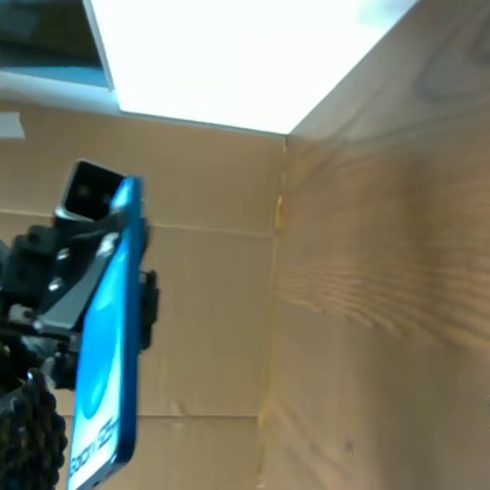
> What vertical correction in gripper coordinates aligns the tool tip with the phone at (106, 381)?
The gripper should go 6.5 cm down.
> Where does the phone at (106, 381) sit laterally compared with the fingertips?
My estimate is 6.8 cm to the left.
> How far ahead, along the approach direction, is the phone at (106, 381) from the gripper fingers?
7.8 cm along the approach axis.
